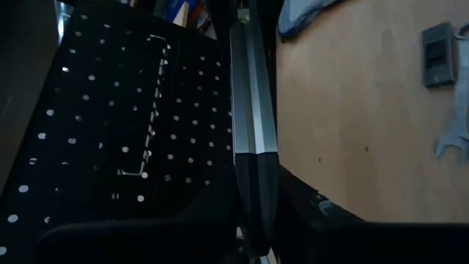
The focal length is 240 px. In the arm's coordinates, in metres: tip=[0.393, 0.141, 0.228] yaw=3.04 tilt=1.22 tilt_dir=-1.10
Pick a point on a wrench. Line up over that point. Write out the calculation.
Wrench: at (455, 138)
Spot straight below the gripper: (452, 228)
Offset right in the picture ≈ 0.036 m
Offset up in the picture ≈ 0.075 m
Picture right, in the arm's axes = (cos(yaw), sin(yaw)) = (cos(3.04), sin(3.04)) = (-0.995, 0.101)
Picture up, in the arm's axes = (-sin(yaw), cos(yaw)) = (-0.101, -0.995)
Move = offset right × picture right + offset up × picture up = 0.036 × (-0.995, 0.101) + 0.075 × (-0.101, -0.995) = (-0.043, -0.071) m
New position = tip + move = (0.393, 0.141) + (-0.043, -0.071) = (0.350, 0.070) m
Distance to move = √((-0.043)² + (-0.071)²) = 0.083 m
Lined up to begin with (within 0.02 m)? 0.083 ≥ 0.02, so no
